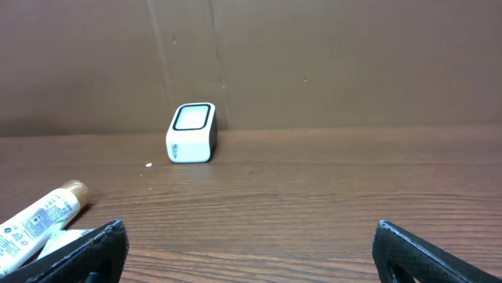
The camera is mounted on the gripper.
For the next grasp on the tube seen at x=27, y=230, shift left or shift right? left
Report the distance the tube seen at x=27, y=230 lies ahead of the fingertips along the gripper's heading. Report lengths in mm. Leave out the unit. 175
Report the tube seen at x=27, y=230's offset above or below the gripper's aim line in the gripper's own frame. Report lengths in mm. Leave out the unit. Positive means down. 171
